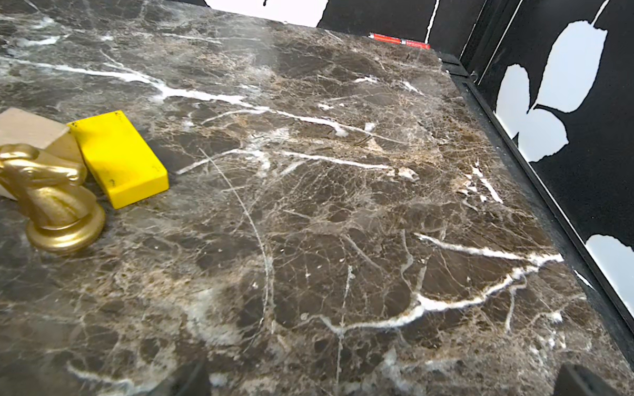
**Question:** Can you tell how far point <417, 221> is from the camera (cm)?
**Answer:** Approx. 24.2 cm

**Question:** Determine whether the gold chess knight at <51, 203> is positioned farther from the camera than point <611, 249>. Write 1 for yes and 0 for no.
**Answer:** 0

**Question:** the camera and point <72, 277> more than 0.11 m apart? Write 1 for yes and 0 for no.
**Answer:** 1

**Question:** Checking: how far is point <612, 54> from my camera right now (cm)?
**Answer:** Approx. 27.7 cm

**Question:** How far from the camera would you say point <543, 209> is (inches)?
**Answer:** Approx. 11.6 in

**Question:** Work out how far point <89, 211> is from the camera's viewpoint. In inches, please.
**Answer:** Approx. 7.5 in

